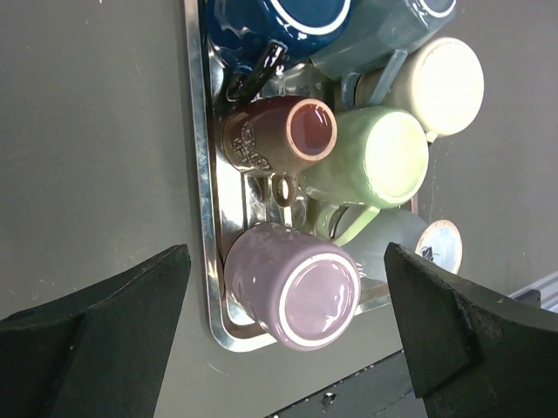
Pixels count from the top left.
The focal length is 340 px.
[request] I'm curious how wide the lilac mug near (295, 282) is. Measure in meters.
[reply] Somewhere near 0.076 meters.
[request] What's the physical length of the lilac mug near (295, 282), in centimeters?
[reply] It comes to about 11.4 centimeters.
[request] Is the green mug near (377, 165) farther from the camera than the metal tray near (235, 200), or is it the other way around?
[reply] I think the metal tray.
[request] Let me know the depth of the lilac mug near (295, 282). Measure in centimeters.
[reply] The lilac mug near (295, 282) sits about 23.7 centimeters away.
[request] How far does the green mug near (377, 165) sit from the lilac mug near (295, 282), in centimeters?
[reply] The distance is about 10.7 centimeters.
